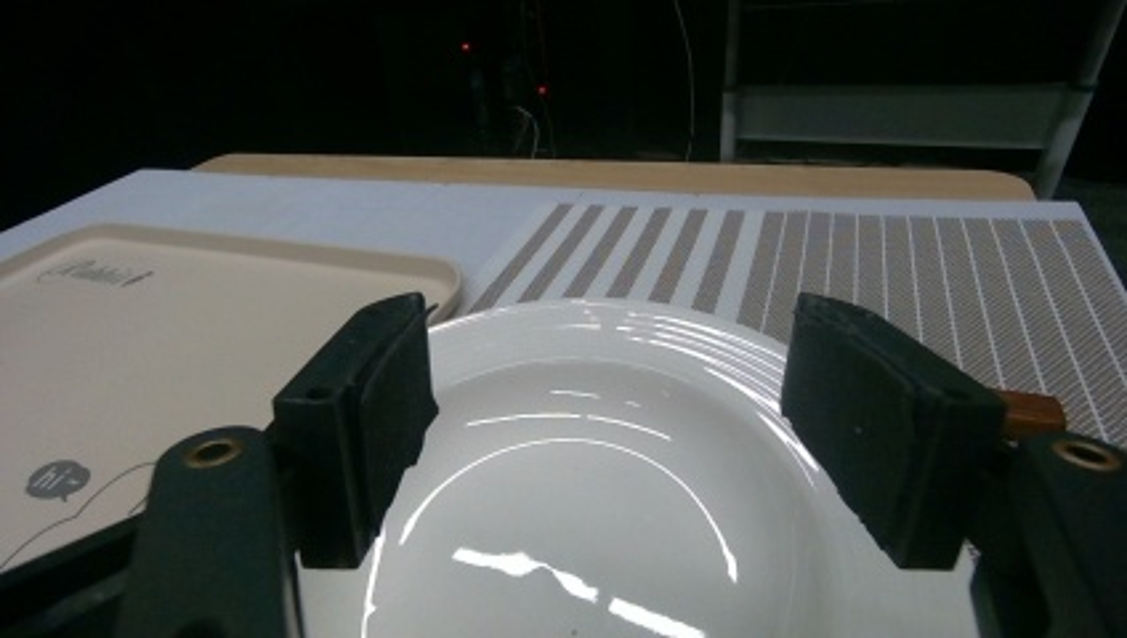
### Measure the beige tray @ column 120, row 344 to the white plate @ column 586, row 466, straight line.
Approximately 28.8cm

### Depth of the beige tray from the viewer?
Approximately 32.4cm

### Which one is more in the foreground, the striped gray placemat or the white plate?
The white plate

